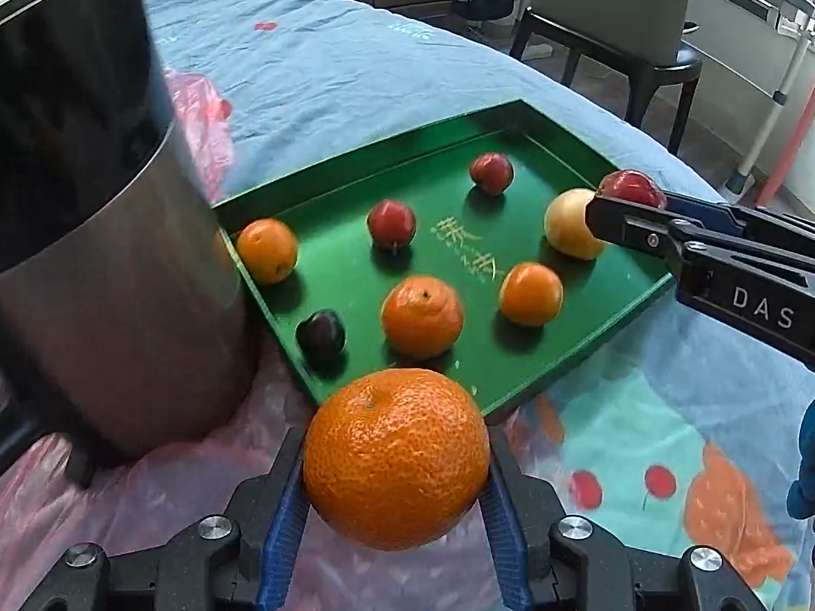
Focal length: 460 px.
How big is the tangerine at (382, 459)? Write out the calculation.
True size ≈ 4.2 cm
Opposite edges: (302, 459), (488, 459)
Apparent size = 488 − 302 = 186 px
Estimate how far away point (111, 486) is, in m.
0.205
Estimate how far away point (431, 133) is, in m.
0.362
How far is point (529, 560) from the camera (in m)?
0.068
